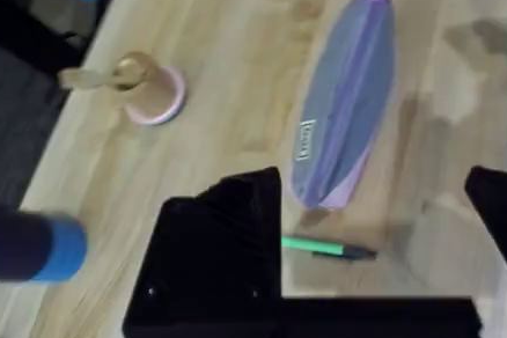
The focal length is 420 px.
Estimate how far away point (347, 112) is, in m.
0.39
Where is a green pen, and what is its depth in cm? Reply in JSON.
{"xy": [348, 252], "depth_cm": 42.2}
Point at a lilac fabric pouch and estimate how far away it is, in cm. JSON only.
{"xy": [354, 73], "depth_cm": 39.2}
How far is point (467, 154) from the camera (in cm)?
43.4
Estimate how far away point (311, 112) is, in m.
0.42
